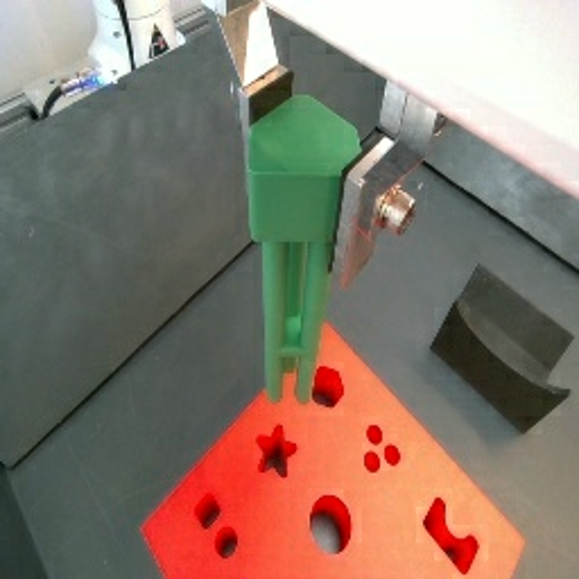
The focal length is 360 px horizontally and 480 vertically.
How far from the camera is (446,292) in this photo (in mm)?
474

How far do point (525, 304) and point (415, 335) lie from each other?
5.27 inches

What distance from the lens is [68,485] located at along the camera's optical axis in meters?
0.351

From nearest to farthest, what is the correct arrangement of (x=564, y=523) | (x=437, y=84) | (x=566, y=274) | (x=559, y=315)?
1. (x=437, y=84)
2. (x=564, y=523)
3. (x=559, y=315)
4. (x=566, y=274)

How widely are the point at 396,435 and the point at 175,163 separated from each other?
33.8cm

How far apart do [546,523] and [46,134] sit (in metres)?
0.580

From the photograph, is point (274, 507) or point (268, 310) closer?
point (268, 310)

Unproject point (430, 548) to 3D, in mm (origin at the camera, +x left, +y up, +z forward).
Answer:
(-122, -159, 290)

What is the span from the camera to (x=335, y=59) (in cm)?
54.7

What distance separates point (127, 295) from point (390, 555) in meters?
0.333

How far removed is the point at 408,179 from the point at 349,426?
0.366 m

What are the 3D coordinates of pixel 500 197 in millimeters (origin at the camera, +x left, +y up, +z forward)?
(-334, 108, 537)

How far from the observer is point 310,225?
14.0cm

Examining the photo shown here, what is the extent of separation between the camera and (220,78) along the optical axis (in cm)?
45.8

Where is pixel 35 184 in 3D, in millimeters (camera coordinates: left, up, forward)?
(250, 82, 354)

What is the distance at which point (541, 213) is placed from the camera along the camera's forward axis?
506mm

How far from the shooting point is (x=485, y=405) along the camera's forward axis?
401 millimetres

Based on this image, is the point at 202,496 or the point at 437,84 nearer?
the point at 437,84

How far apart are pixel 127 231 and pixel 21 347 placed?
0.136 meters

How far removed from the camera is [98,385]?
393mm

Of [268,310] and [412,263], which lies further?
[412,263]

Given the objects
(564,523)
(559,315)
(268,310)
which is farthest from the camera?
(559,315)

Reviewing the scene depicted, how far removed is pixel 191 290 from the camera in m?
0.450
